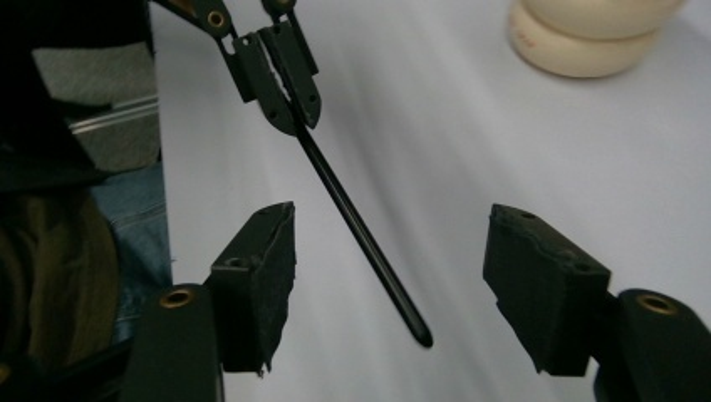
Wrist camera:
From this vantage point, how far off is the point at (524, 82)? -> about 27.1 centimetres
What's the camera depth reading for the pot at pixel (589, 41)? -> about 24.0 centimetres
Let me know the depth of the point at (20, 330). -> about 25.8 centimetres
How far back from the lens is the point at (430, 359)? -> about 18.6 centimetres
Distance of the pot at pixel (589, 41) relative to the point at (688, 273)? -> about 15.4 centimetres
